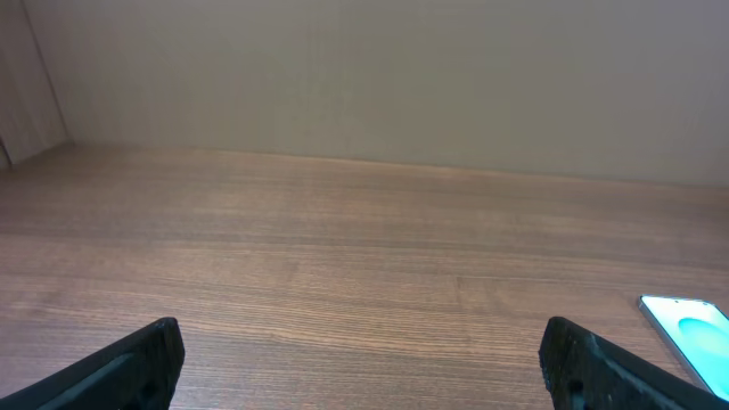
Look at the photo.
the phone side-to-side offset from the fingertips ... right 29.6cm
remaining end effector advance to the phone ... 18.2cm
